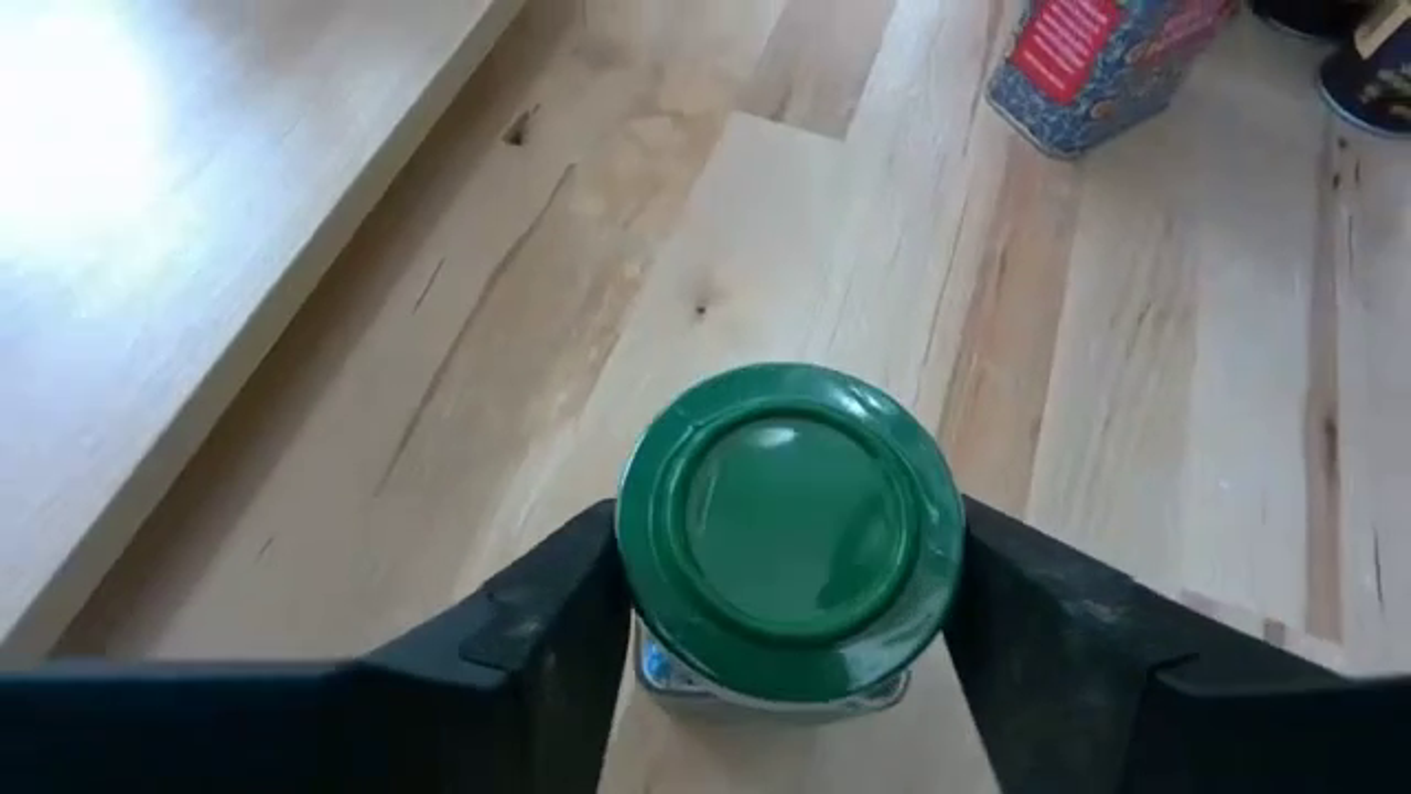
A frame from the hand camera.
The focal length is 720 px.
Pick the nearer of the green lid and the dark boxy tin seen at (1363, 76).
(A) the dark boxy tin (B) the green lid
B

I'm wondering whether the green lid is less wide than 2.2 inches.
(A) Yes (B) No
A

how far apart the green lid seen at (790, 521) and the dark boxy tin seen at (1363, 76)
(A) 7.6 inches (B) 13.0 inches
B

